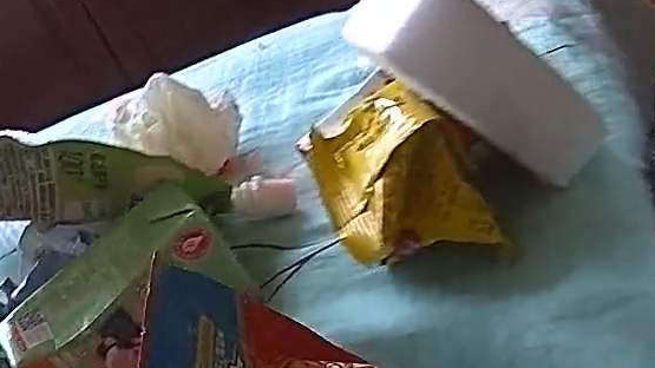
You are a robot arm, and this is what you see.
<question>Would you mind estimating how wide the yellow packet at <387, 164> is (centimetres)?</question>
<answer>4.5 cm</answer>
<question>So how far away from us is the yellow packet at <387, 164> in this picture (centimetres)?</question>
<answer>21.5 cm</answer>
